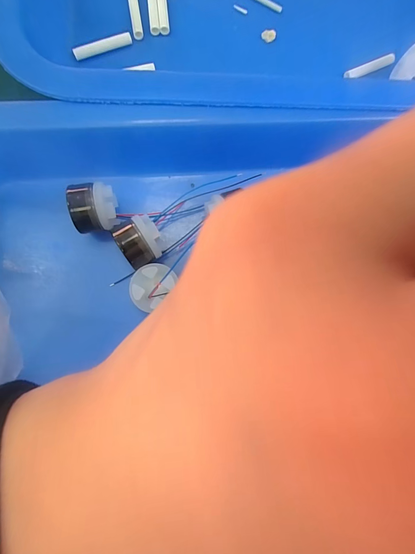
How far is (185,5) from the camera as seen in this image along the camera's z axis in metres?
0.155

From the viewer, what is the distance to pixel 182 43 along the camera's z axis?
0.154 metres

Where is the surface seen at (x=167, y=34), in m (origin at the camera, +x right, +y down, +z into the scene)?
(-0.022, -0.130, 0.153)

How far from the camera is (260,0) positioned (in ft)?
0.522

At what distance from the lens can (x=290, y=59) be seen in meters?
0.159

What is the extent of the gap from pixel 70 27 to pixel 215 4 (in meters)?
0.079

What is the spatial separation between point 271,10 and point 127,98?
111mm

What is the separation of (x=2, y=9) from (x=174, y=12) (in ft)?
0.272

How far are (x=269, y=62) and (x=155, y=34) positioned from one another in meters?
0.063

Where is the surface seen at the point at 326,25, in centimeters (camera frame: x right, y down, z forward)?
(6.9, -14.6, 16.5)

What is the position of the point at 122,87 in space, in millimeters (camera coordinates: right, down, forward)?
(-35, -78, 117)

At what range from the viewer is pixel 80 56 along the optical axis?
146 mm

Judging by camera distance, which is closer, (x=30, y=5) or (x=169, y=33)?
(x=30, y=5)

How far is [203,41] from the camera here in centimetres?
15.6

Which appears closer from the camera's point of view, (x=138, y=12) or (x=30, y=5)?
(x=30, y=5)

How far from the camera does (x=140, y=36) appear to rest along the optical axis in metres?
0.151

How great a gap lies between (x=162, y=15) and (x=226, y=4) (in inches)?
1.45

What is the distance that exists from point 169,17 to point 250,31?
4.5cm

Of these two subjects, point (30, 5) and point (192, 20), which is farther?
point (192, 20)

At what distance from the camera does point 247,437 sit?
0.098 metres

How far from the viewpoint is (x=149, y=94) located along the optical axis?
0.118m
